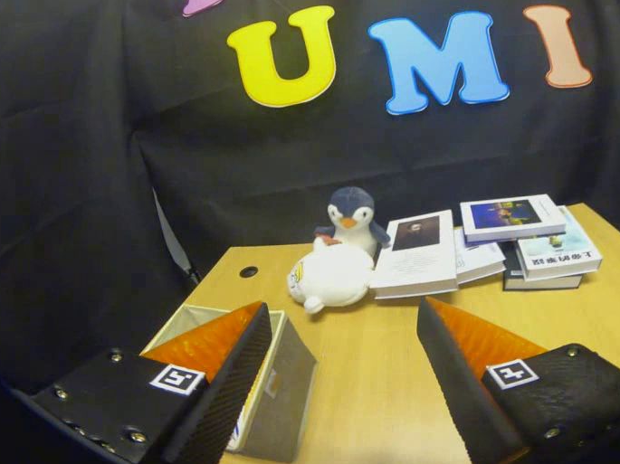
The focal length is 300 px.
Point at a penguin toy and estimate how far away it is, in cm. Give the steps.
Pixel: (356, 230)
Edges: (328, 207), (385, 231)
Span in pixels = sqrt((385 - 328)**2 + (231 - 207)**2) = 62 px
Real span ~ 14.5 cm
Distance = focal length * real span / span in pixels = 300 * 14.5 / 62 = 70.2 cm
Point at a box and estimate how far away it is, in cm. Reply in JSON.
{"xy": [283, 388], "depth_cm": 30.4}
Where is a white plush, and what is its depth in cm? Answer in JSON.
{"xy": [328, 279], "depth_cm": 54.6}
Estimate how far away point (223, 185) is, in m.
0.943
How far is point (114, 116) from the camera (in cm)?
76.5
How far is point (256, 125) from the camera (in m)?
0.849
